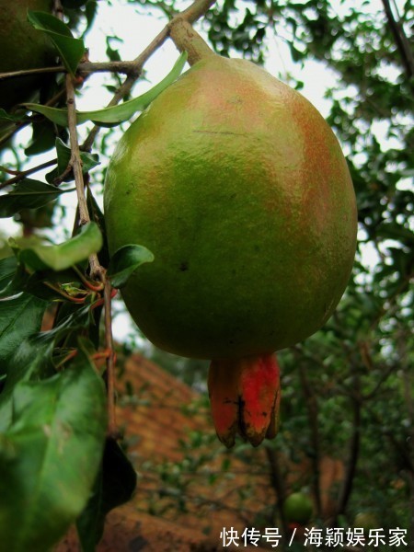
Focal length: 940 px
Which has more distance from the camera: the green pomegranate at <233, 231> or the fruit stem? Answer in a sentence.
Measured from the camera, the farther of the fruit stem and the green pomegranate at <233, 231> is the fruit stem.
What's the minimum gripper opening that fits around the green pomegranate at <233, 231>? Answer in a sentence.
The width of the green pomegranate at <233, 231> is 2.7 inches.
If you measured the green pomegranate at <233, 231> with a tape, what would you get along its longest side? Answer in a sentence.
From one end to the other, the green pomegranate at <233, 231> is roughly 4.3 inches.
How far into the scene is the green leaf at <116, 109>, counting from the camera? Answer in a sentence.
The estimated depth of the green leaf at <116, 109> from the camera is 11.3 inches.
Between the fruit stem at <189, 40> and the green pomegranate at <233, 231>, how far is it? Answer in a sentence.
The vector from the green pomegranate at <233, 231> to the fruit stem at <189, 40> has a length of 3.5 inches.
